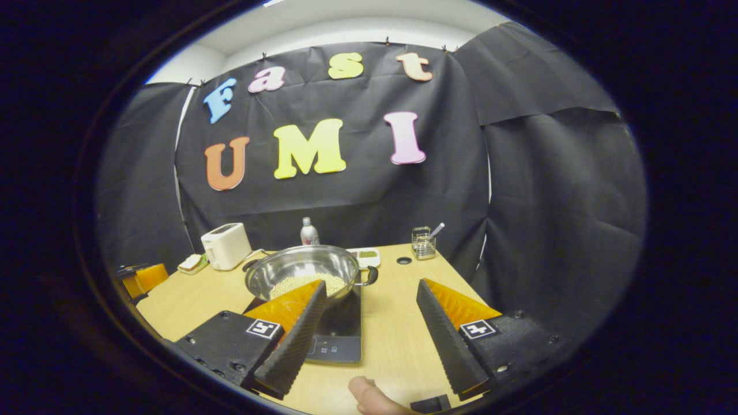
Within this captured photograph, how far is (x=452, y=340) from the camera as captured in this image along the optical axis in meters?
0.062

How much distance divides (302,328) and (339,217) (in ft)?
2.668

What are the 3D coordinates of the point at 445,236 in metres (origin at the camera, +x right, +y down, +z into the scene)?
(0.388, 0.141, 0.895)

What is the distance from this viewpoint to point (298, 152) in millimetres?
824

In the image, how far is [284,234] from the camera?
34.65 inches

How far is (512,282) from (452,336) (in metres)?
0.913

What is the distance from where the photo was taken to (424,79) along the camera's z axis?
2.415 ft

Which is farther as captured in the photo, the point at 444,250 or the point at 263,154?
the point at 444,250

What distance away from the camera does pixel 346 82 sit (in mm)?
756

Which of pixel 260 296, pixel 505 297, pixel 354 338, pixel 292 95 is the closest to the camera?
pixel 354 338

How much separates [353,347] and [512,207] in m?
0.849

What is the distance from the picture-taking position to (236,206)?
2.669 ft

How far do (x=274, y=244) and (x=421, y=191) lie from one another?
81.9 centimetres

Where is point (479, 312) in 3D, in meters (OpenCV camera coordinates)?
(0.066, 0.069, 0.082)

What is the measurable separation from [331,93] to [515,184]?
3.360ft

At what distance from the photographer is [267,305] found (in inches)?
3.67

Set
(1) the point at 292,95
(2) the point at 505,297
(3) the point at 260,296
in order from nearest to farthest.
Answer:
(3) the point at 260,296 < (2) the point at 505,297 < (1) the point at 292,95

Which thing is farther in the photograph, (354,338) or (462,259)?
(462,259)

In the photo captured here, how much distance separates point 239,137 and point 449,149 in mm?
1109

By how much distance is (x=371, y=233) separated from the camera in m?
0.907

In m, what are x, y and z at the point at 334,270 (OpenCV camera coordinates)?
(-0.094, 0.171, 0.451)

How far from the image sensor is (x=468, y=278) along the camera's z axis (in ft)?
3.193

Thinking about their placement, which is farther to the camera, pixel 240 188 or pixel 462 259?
pixel 462 259
